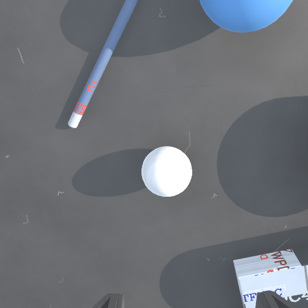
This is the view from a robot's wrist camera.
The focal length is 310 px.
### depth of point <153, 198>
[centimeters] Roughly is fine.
25cm

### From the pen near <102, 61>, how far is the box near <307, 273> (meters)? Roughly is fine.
0.23m

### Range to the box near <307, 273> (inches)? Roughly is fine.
10in

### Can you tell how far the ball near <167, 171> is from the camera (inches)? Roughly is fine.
8in

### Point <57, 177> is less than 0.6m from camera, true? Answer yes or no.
yes

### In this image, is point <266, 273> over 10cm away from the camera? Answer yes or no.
yes

